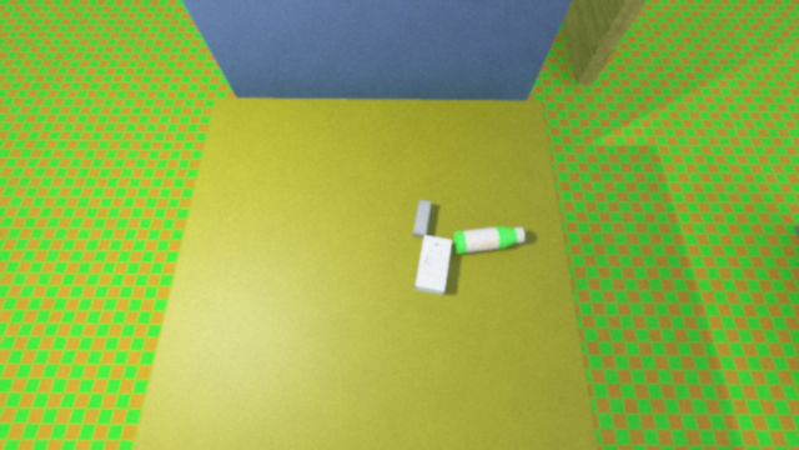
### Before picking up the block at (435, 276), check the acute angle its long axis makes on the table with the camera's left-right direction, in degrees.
79°

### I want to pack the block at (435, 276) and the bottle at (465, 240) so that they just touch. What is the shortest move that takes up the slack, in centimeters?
1 cm

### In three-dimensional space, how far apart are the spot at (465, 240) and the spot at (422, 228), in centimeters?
9 cm

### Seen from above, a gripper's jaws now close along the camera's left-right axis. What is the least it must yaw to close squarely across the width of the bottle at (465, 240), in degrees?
82°

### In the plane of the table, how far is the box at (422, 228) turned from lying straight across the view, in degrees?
80°

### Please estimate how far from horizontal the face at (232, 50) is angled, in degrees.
90°

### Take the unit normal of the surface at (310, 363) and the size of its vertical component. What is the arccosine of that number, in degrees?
0°

